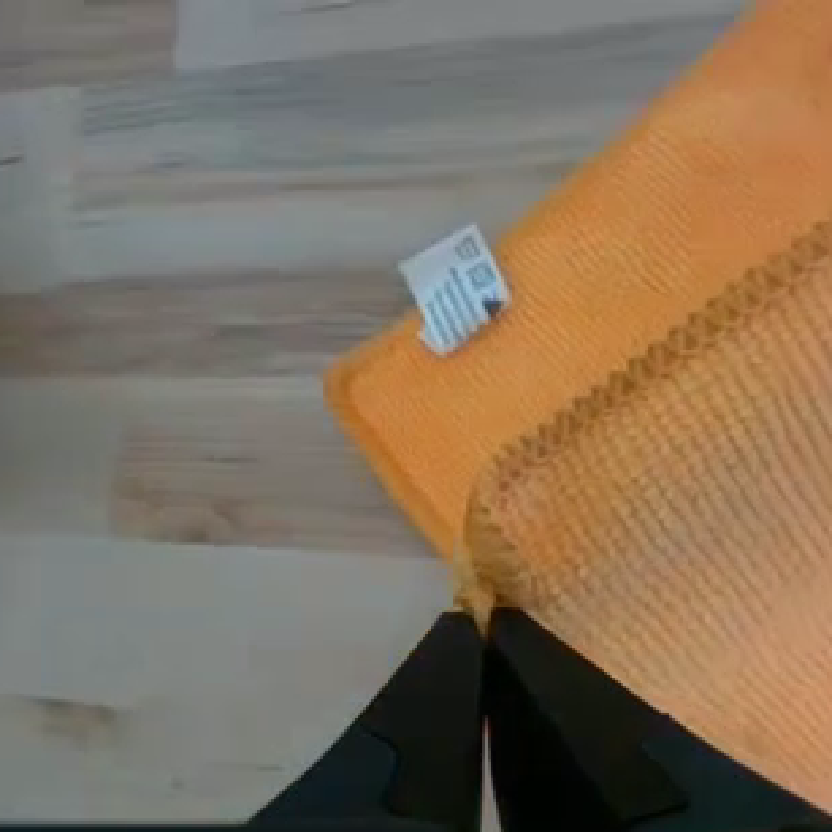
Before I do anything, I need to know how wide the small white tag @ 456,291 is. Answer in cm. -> 2.1
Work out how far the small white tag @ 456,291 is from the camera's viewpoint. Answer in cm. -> 21.4
